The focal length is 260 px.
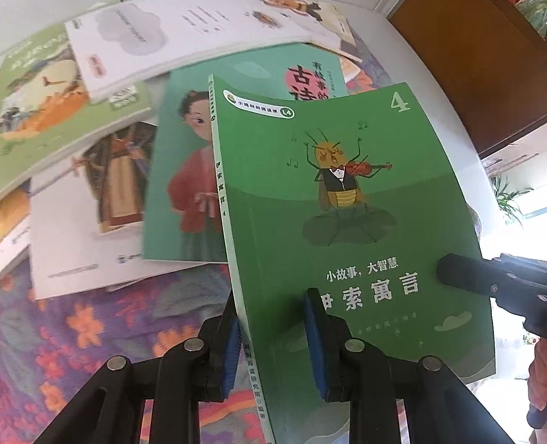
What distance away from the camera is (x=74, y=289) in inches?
4.62

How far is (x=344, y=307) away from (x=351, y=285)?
0.043 ft

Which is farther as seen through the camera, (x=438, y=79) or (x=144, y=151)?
(x=438, y=79)

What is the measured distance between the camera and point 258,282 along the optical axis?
122mm

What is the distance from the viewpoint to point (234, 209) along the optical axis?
125mm

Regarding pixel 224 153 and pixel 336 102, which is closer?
pixel 224 153

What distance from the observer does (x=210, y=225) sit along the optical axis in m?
0.152

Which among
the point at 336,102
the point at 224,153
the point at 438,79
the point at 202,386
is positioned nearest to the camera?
the point at 202,386

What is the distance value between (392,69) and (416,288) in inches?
13.47

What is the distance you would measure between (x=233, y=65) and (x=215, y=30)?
1.90 inches

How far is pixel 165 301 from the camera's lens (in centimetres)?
14.8

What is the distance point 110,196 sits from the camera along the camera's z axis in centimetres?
13.8

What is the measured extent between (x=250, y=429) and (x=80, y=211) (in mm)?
186

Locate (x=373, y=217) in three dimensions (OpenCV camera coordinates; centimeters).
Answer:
(6.3, -0.3, 15.4)

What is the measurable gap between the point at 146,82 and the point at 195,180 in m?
0.090

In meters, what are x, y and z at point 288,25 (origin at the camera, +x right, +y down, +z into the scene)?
(0.016, -0.218, 0.227)

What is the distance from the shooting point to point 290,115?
174mm

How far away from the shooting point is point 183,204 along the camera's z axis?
0.487ft

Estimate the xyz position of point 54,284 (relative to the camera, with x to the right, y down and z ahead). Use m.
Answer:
(-0.134, 0.037, 0.113)

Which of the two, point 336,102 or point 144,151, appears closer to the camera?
point 144,151

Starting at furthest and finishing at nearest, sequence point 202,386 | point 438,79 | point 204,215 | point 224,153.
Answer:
point 438,79 > point 204,215 > point 224,153 > point 202,386

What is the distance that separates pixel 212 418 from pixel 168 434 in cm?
12.7

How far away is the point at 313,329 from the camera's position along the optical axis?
0.302ft
